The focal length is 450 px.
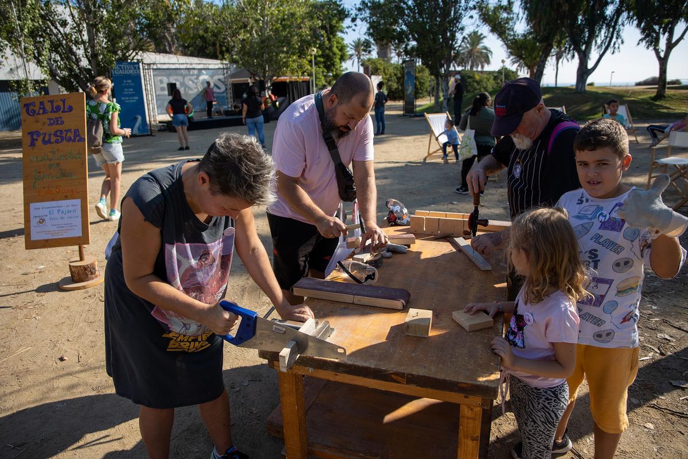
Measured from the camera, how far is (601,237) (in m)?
1.86

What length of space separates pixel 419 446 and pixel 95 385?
91.2 inches

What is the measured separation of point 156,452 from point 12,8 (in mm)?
12986

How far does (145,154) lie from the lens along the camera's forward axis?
13094 millimetres

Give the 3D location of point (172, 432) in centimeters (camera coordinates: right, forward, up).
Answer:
(-105, 274, -125)

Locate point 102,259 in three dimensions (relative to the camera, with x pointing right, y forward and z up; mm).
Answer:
(-2877, 5320, -358)

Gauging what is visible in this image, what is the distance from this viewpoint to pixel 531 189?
237 centimetres

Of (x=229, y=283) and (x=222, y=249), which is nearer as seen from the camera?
(x=222, y=249)

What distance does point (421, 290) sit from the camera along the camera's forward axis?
2.27 metres

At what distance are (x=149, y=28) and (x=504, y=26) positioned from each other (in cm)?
2675

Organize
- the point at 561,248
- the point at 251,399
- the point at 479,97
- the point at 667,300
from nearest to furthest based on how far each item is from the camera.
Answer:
the point at 561,248
the point at 251,399
the point at 667,300
the point at 479,97

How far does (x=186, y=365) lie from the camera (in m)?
2.03

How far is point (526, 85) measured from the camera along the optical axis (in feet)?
7.57

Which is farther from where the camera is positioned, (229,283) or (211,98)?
(211,98)

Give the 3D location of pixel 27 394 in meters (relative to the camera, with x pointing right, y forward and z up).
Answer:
(-2.18, 3.07, -1.13)

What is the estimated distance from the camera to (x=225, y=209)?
1.71 meters

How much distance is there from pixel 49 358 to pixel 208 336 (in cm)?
221

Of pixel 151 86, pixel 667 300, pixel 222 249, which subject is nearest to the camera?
pixel 222 249

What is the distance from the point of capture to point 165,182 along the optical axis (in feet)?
5.77

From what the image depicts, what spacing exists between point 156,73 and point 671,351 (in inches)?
897

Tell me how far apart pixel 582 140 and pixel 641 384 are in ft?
6.75

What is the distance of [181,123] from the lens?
12594mm

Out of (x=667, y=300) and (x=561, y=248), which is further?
(x=667, y=300)
